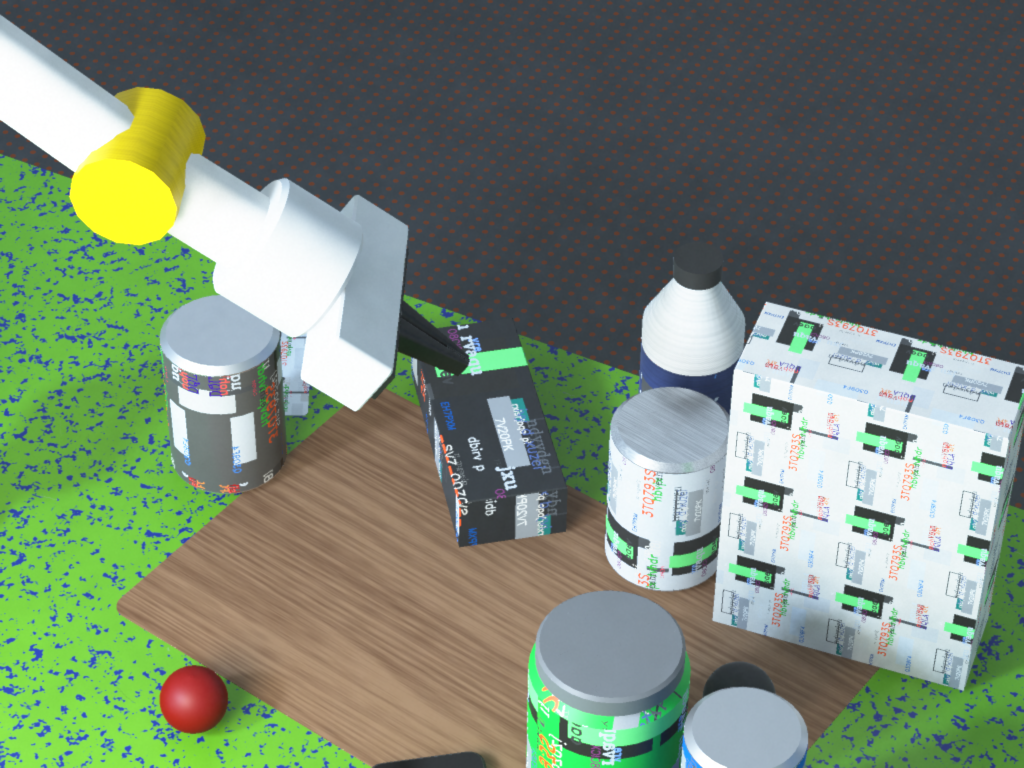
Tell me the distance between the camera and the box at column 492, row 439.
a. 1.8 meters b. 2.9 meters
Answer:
a
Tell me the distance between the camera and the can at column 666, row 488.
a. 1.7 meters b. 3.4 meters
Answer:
a
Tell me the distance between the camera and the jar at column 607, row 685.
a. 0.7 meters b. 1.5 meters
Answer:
b
